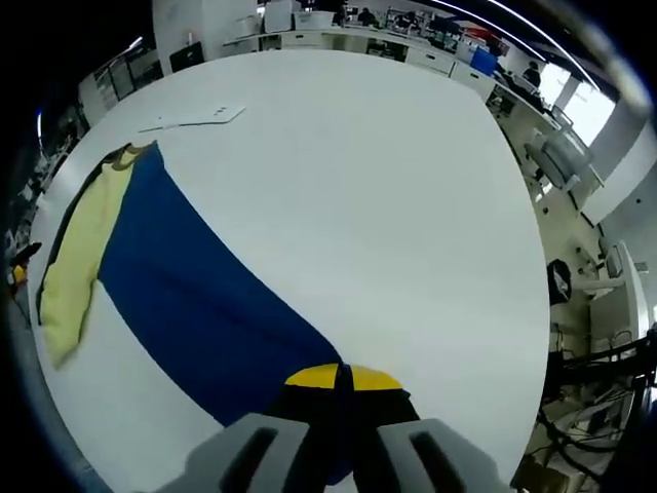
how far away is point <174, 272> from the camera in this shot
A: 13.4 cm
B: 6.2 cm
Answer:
A
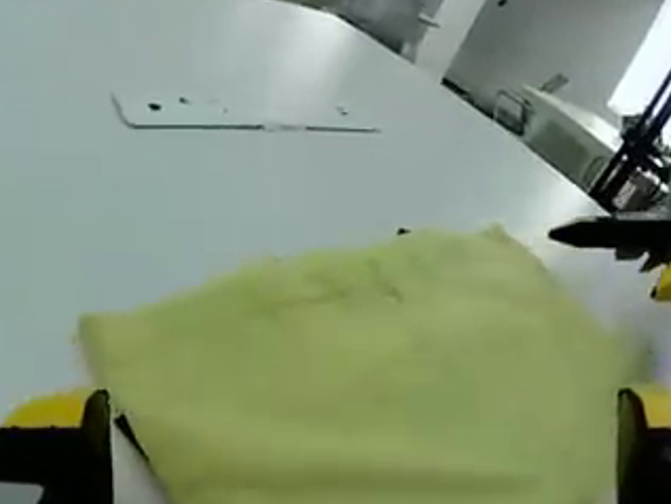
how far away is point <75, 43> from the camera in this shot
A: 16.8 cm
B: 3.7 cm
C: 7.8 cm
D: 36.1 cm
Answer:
D
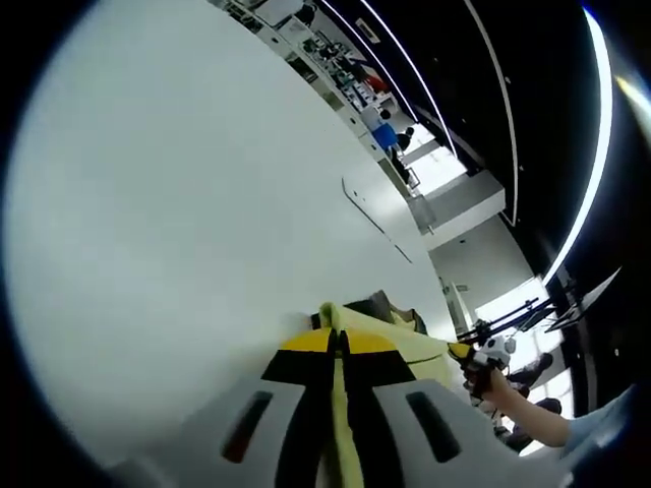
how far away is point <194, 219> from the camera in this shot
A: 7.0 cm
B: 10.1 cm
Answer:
B
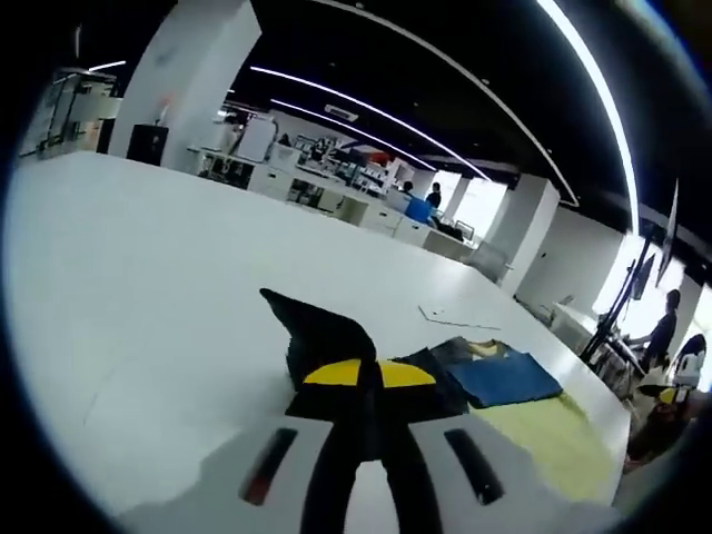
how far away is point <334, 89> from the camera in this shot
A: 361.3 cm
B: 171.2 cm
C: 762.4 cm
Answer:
A
